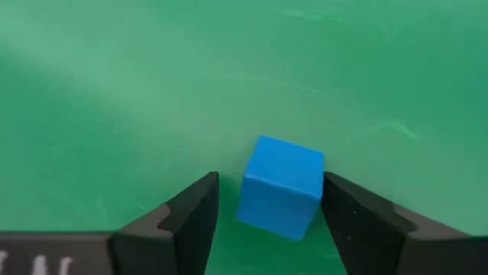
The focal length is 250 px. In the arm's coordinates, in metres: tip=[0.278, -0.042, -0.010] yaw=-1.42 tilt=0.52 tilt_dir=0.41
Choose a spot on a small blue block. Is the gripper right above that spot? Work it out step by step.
Small blue block: at (284, 179)
Spot straight below the gripper: (268, 180)
Offset right in the image ≈ 0.007 m
Offset up in the image ≈ 0.001 m
Image right, in the arm's axes = (cos(yaw), sin(yaw)) = (cos(-1.42), sin(-1.42)) = (0.150, -0.989)
Image up, in the arm's axes = (-sin(yaw), cos(yaw)) = (0.989, 0.150)
Move = offset right × image right + offset up × image up = 0.007 × (0.150, -0.989) + 0.001 × (0.989, 0.150) = (0.002, -0.007) m
Target = tip + move = (0.278, -0.042) + (0.002, -0.007) = (0.280, -0.049) m
Distance to move = √(0.002² + (-0.007)²) = 0.007 m
Lined up (within 0.02 m)? 0.007 < 0.02, so yes
